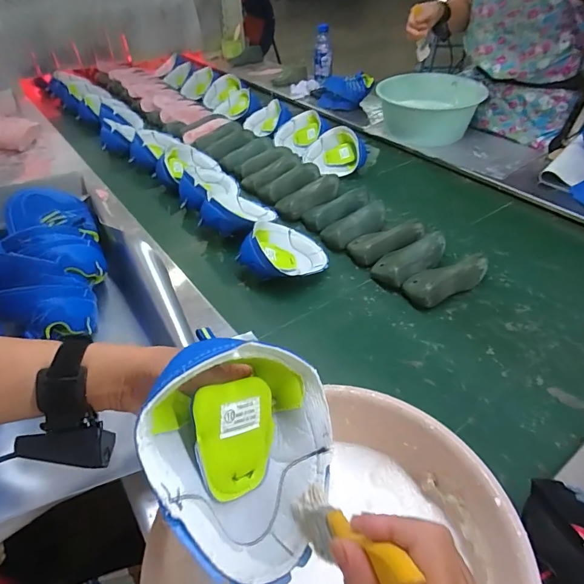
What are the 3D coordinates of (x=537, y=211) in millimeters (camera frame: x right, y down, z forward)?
(594, -194, 1010)

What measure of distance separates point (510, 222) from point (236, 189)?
2.218 ft

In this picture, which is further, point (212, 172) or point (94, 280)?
point (212, 172)

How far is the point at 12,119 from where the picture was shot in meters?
1.36

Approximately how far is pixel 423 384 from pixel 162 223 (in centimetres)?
73.8

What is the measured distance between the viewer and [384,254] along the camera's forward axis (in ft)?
2.81

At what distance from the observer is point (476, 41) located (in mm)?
1222

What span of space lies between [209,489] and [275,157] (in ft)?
3.24

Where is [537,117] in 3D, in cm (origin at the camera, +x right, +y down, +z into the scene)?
(70.6, -50.3, 120.4)

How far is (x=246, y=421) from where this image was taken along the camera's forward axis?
30.6cm

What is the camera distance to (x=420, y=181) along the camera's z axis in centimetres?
113.6

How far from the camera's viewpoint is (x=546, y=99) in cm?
120.7

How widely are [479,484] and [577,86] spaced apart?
131.1cm

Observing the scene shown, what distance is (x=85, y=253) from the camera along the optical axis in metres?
0.70

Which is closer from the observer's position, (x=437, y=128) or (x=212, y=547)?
(x=212, y=547)

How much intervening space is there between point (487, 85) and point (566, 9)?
0.24m

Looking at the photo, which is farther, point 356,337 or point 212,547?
point 356,337

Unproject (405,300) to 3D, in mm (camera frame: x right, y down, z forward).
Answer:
(217, 17, 799)

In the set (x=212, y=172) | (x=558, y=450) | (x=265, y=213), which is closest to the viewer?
(x=558, y=450)

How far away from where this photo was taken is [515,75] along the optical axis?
117.9cm

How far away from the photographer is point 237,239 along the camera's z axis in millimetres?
929

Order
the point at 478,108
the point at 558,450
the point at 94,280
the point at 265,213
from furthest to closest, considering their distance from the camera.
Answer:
the point at 478,108, the point at 265,213, the point at 94,280, the point at 558,450

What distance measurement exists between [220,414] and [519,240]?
2.849ft
